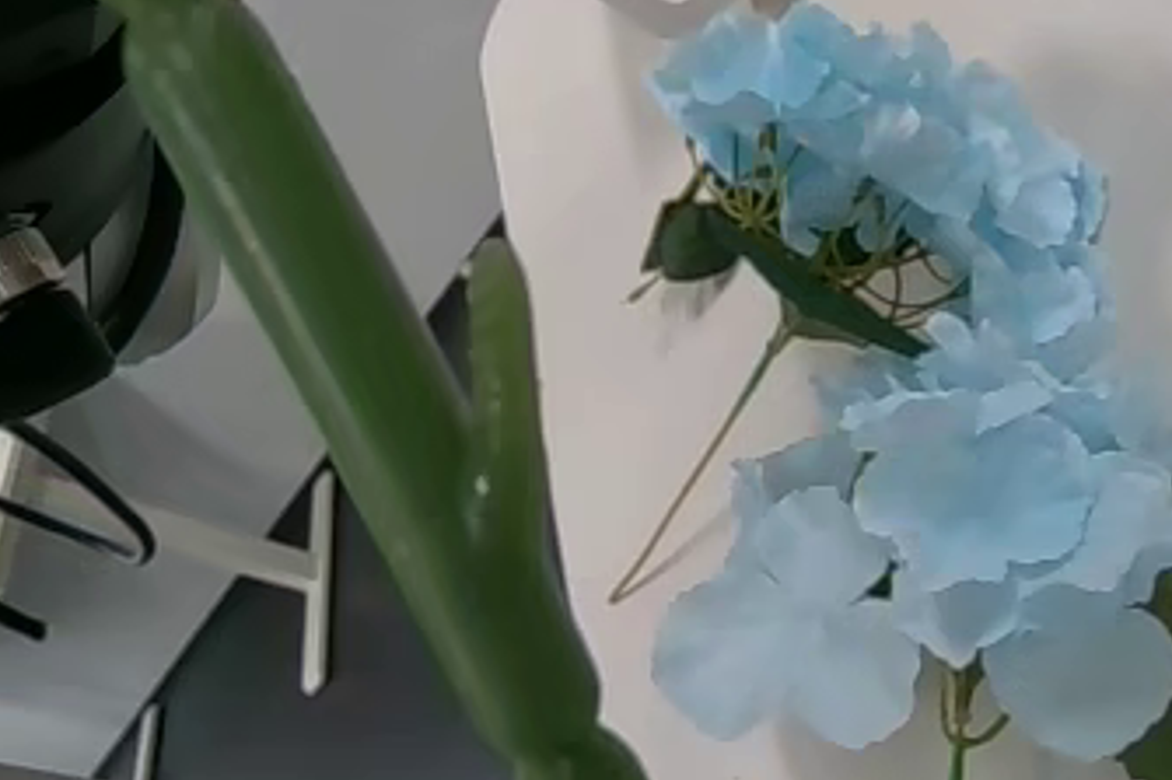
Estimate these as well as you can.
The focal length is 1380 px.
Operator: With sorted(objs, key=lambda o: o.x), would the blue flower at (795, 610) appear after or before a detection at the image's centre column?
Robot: after
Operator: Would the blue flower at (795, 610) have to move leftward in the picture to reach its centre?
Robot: yes
